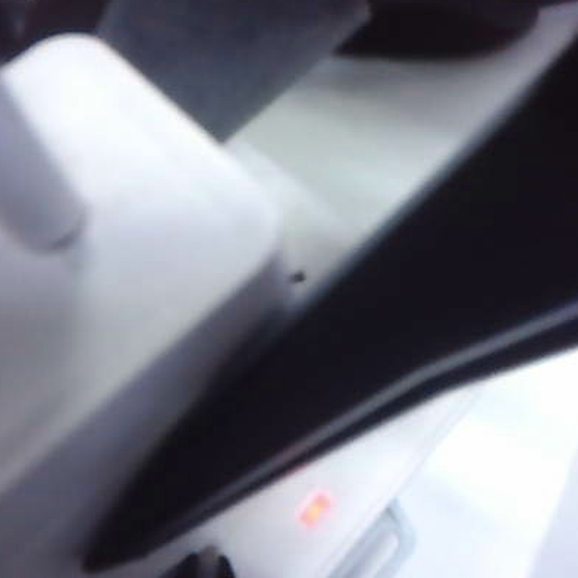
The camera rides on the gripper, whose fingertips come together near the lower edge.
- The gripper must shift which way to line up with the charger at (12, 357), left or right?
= left
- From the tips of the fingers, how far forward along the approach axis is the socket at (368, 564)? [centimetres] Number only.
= 2.7
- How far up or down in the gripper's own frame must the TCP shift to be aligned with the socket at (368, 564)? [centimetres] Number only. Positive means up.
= -3.2
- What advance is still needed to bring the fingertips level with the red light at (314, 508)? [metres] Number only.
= 0.027
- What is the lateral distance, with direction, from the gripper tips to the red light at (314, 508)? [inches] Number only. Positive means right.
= 0.7
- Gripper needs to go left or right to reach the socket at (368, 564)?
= right
